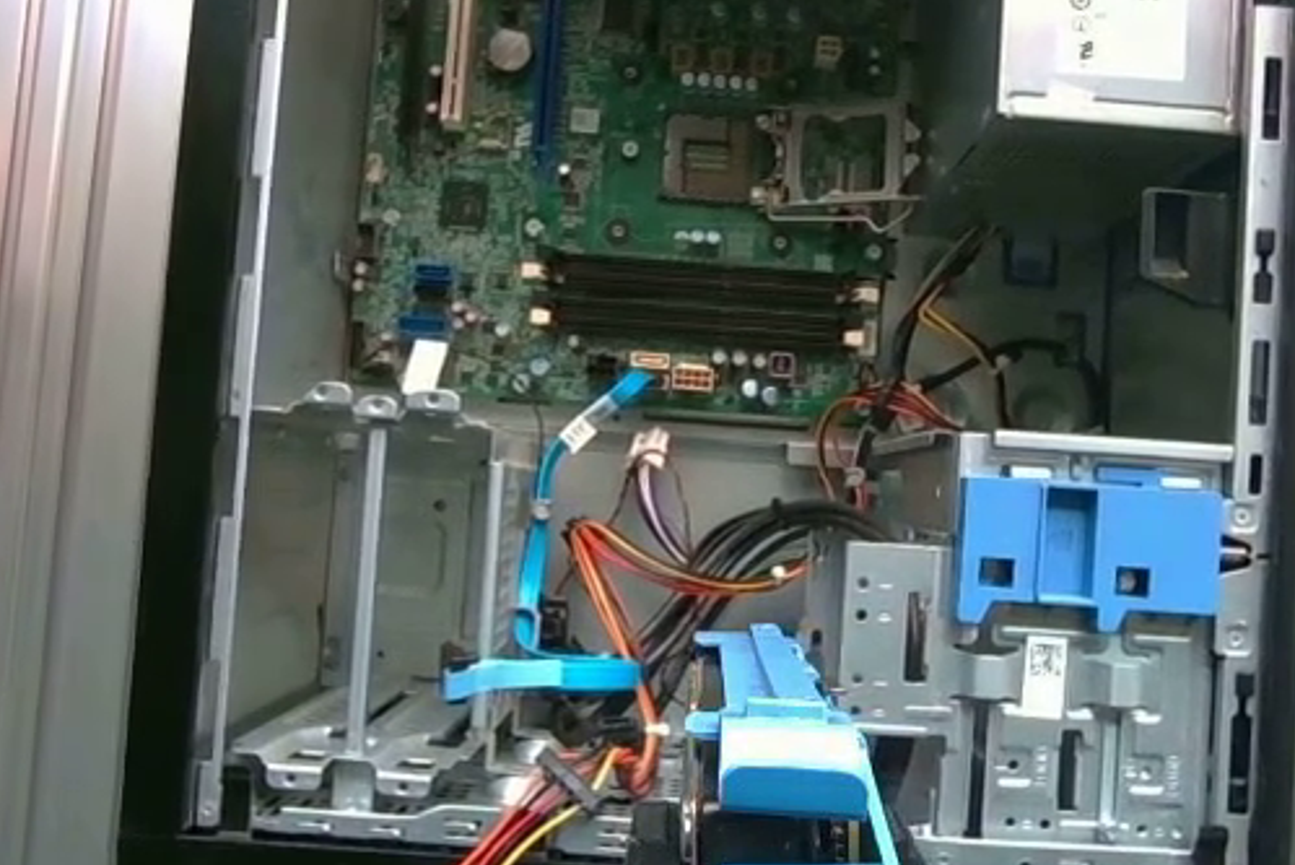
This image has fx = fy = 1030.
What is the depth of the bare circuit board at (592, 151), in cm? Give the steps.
Actual span ≈ 24.5 cm
Edge pixels: (370, 125), (904, 188)
Span in the image = √((904 - 370)² + (188 - 125)²) = 538 px
Distance = focal length · actual span / span in the image = 1030 · 24.5 / 538 = 46.9 cm
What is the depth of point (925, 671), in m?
0.32
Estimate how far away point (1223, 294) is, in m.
0.33
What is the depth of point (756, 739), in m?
0.14
